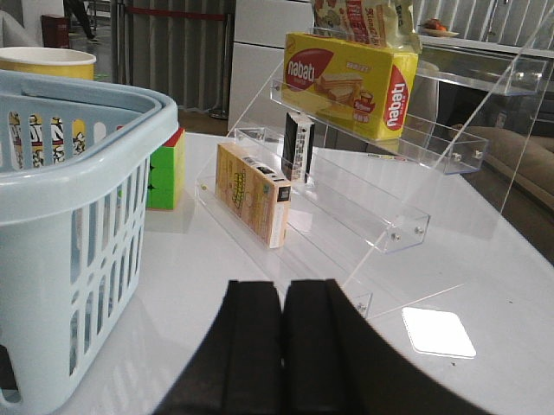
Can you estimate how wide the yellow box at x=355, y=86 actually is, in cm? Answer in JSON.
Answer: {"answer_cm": 9}
